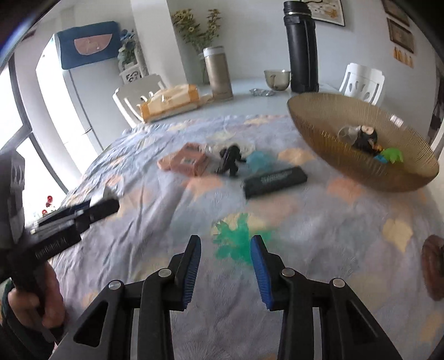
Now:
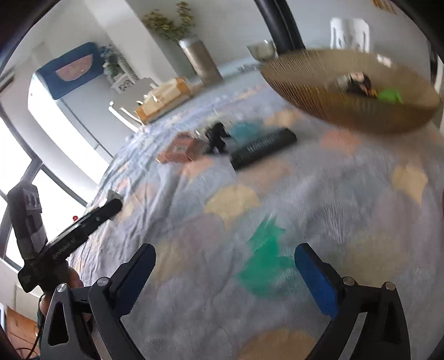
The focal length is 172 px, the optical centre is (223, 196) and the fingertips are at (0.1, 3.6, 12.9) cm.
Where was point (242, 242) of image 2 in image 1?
[250, 271]
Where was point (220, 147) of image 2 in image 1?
[233, 170]
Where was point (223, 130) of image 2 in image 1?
[239, 154]
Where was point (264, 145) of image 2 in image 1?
[277, 179]
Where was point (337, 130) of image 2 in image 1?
[342, 177]
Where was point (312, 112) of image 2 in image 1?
[324, 157]
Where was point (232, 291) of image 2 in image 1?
[238, 316]
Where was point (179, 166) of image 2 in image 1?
[183, 178]
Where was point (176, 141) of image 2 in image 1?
[184, 151]
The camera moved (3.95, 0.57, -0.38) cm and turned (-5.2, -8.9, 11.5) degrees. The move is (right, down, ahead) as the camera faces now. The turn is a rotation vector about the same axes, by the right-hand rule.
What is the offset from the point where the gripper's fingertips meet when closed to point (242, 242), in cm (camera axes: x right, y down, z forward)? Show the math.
Same point in image 1: (250, 271)
Lens distortion: small
With the camera's turn undone = (250, 271) rotated by (5.2, 8.9, -11.5) degrees = (290, 246)
Shift in x = 290 − 242 = 48 px
Pixels from centre = 290 − 223 = 67 px
Depth = (focal length × move right − pixels from centre × move ahead) ÷ shift = (172 × 3.95 − 67 × (-0.38)) ÷ 48 = (679.4 − (-25.46)) ÷ 48 = 704.86 ÷ 48 = 14.7 cm
Right of the camera ≈ 1.7 cm
Down from the camera ≈ 4.1 cm
Offset = (right, down, depth) − fingertips = (1.7, 4.1, 14.7) − (0.1, 3.6, 12.9) = (1.6, 0.5, 1.8) cm
Between the fingers? no
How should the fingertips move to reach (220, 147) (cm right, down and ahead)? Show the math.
Same point in image 1: (233, 170)
Lens distortion: small
With the camera's turn undone = (233, 170) rotated by (5.2, 8.9, -11.5) degrees = (253, 149)
Shift in x = 253 − 220 = 33 px
Pixels from centre = 253 − 223 = 30 px
Depth = (focal length × move right − pixels from centre × move ahead) ÷ shift = (172 × 3.95 − 30 × (-0.38)) ÷ 33 = (679.4 − (-11.4)) ÷ 33 = 690.8 ÷ 33 = 20.9 cm
Right of the camera ≈ -0.4 cm
Down from the camera ≈ -6.2 cm
Offset = (right, down, depth) − fingertips = (-0.4, -6.2, 20.9) − (0.1, 3.6, 12.9) = (-0.5, -9.8, 8.0) cm
Between the fingers? no
